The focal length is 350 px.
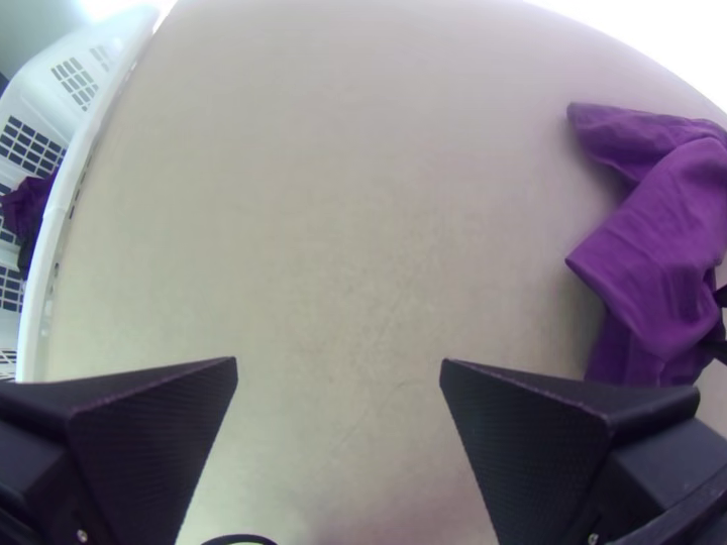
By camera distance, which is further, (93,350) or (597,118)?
(597,118)

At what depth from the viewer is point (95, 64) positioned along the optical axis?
0.38 m

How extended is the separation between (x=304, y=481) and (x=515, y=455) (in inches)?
7.34

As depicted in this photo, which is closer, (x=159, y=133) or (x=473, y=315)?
(x=473, y=315)

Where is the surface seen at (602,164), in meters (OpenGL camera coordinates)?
(0.240, 0.108, -0.276)

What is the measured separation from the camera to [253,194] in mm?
253

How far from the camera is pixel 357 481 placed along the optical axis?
0.680 feet

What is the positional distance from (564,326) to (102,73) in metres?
0.74

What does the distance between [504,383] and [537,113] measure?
1.014 feet

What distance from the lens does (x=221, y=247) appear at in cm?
24.2

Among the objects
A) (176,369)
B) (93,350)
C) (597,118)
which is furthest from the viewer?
(597,118)

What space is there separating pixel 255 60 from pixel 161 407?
13.29 inches

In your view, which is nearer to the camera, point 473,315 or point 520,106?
point 473,315

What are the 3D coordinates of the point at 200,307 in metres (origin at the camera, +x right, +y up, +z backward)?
(-0.117, -0.025, -0.231)

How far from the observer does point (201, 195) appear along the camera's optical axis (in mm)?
252

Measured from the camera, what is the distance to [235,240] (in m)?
0.24

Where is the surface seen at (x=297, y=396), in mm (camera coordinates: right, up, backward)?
(-43, -83, -220)

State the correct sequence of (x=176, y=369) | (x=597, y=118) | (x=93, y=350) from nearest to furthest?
(x=176, y=369) < (x=93, y=350) < (x=597, y=118)

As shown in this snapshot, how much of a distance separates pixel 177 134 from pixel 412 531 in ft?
1.25

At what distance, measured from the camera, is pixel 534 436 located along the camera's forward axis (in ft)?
0.20

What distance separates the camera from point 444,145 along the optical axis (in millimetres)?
269

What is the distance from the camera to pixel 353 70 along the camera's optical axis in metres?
0.29

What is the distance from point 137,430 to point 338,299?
186 millimetres
